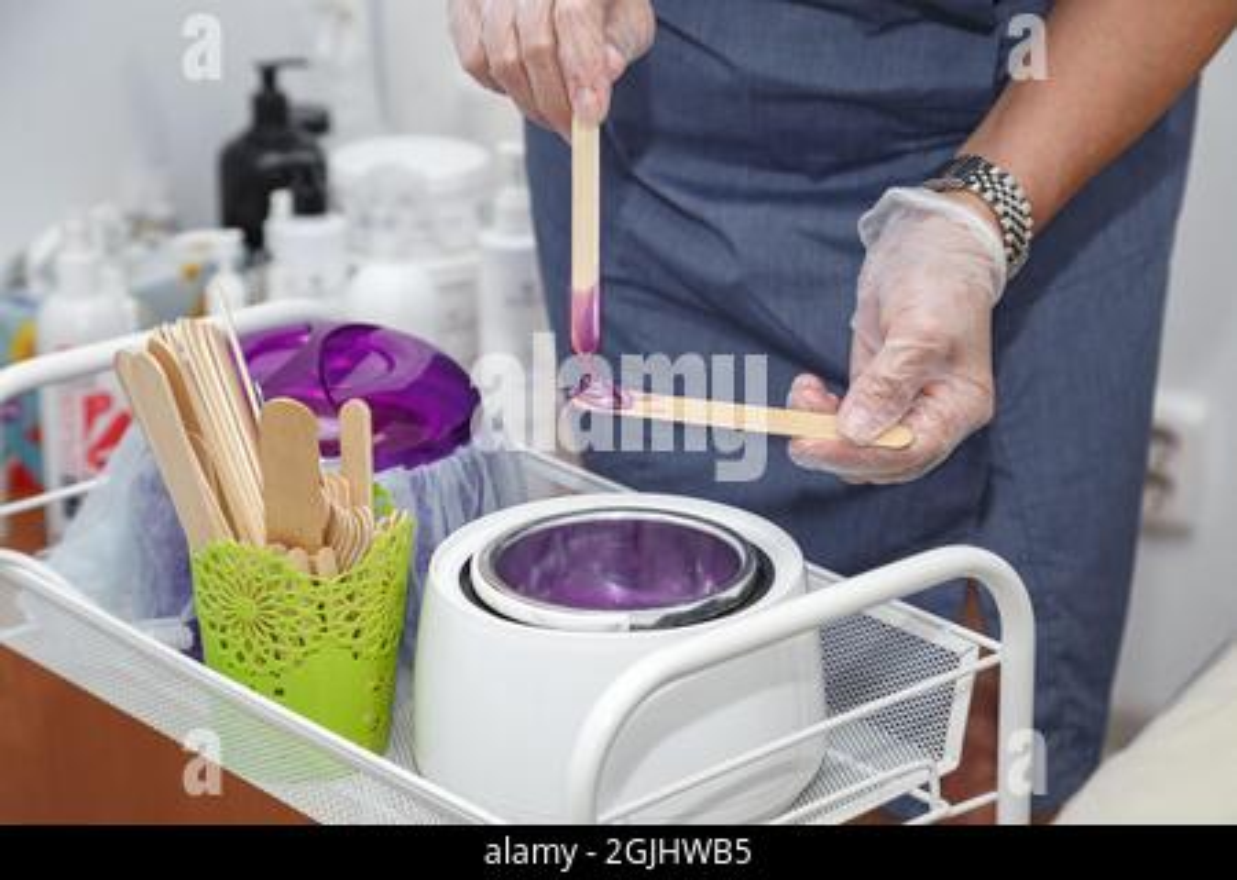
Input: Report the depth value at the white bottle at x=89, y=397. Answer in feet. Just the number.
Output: 6.3
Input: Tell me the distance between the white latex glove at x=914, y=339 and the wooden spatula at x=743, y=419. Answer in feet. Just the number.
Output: 0.4
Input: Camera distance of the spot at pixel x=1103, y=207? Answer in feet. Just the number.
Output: 5.3
